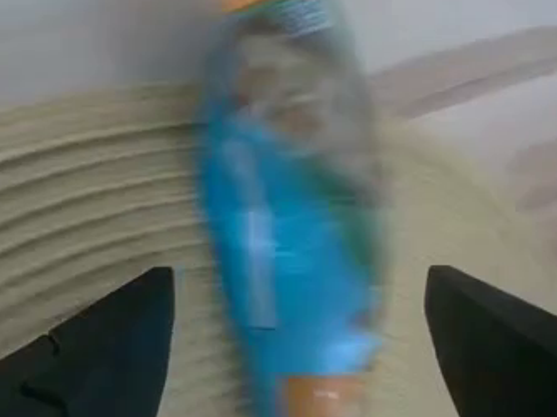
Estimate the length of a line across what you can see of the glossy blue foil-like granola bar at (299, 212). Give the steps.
Real span ≈ 4.0 cm
Opposite edges: (203, 215), (377, 210)
Apparent span = √((377 − 203)² + (215 − 210)²) = 174 px
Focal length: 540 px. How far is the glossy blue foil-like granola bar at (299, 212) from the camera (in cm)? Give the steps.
Depth = focal length × real span / apparent span = 540 × 4.0 / 174 = 12.4 cm
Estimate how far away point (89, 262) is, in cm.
12.0
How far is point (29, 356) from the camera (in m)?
0.067
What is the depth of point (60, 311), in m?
0.118
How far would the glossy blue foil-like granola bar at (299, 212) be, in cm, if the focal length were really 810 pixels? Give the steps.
Depth = focal length × real span / apparent span = 810 × 4.0 / 174 = 18.6 cm
